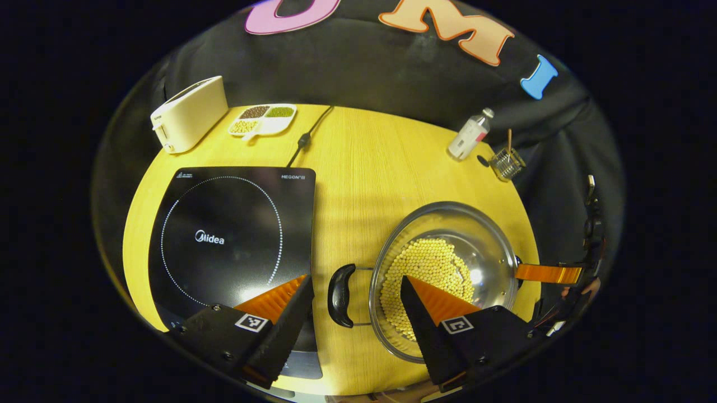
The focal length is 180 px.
(1) Could you estimate how far the surface at (275, 270) is from the camera?
Solution: 17.1 cm
(2) How far does the surface at (279, 302) lie from the point of view of this shot?
Solution: 9.6 cm
(3) what is distance between the surface at (471, 225) and the surface at (282, 178)
Solution: 29.9 cm
(4) Is the surface at (493, 296) in front of the surface at (378, 113), as seen from the camera?
Solution: yes
